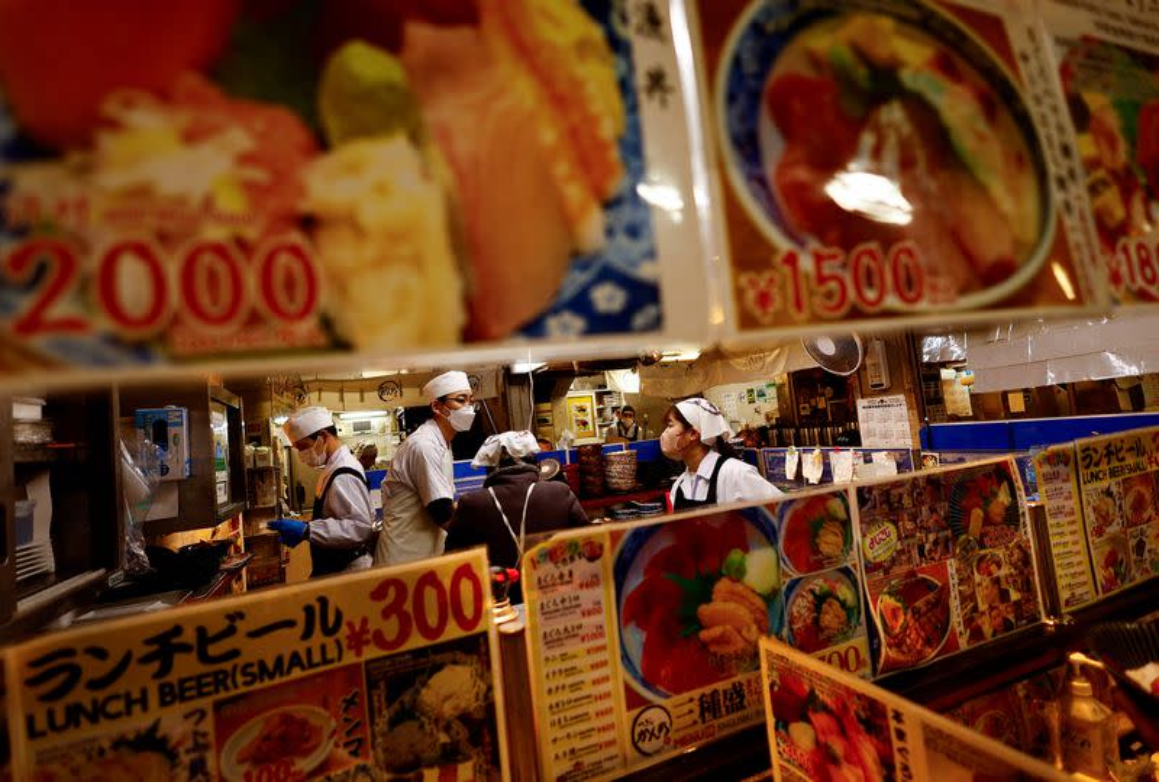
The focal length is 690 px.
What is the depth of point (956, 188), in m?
0.987
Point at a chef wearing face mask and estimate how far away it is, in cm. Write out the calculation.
Location: (425, 477)
Edge pixels: (397, 564), (457, 372)
Apparent span = sqrt((457 - 397)^2 + (564 - 372)^2) = 201 px
Actual span: about 70.0 cm
Distance = focal length * actual span / apparent span = 690 * 70.0 / 201 = 240.3 cm
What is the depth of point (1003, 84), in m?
1.027
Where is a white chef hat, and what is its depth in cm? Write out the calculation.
Location: (509, 443)
Edge pixels: (471, 459), (535, 439)
Apparent span = sqrt((535 - 471)^2 + (459 - 439)^2) = 67 px
Actual span: about 24.6 cm
Distance = focal length * actual span / apparent span = 690 * 24.6 / 67 = 253.3 cm
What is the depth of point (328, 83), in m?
0.797
